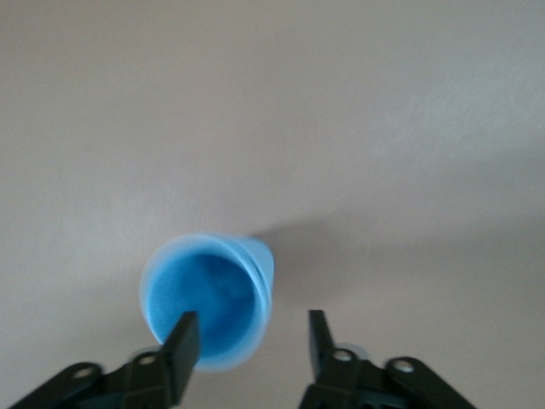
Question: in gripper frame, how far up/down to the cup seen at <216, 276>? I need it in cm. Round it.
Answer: 2 down

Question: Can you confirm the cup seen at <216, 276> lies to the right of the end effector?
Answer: no

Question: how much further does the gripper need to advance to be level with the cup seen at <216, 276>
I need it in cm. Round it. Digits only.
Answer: 14

